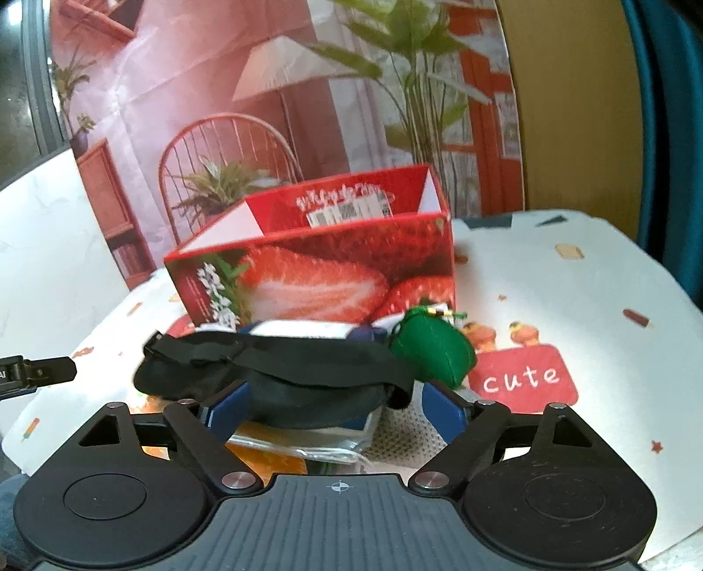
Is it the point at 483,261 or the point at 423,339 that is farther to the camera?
the point at 483,261

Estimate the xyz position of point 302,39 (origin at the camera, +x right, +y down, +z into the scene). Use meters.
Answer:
(-0.069, -0.560, 0.520)

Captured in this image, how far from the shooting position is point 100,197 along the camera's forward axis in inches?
31.66

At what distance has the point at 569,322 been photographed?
28.0cm

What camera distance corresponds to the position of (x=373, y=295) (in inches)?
11.91

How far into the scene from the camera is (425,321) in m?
0.246

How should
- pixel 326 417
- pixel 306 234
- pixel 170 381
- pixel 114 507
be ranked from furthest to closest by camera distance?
pixel 306 234, pixel 170 381, pixel 326 417, pixel 114 507

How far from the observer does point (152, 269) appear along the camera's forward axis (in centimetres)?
92.7

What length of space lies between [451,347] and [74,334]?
4.484ft

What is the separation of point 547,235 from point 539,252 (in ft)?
0.230

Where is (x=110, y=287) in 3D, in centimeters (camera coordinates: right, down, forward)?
(-89.6, -7.1, 108.0)

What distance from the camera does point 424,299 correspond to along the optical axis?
29.4cm

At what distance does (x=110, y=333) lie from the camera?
1.659ft

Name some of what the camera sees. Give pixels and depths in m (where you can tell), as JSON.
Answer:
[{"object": "red strawberry box", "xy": [317, 272], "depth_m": 0.301}, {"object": "clear plastic packet", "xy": [299, 444]}, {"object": "green pouch", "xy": [433, 352], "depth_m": 0.233}, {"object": "black fabric eye mask", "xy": [281, 374], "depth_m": 0.181}]

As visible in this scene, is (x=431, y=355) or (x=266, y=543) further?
(x=431, y=355)

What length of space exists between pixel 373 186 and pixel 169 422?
44.5 centimetres

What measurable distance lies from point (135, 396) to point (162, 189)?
2.140ft

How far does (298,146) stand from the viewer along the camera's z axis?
0.670 meters
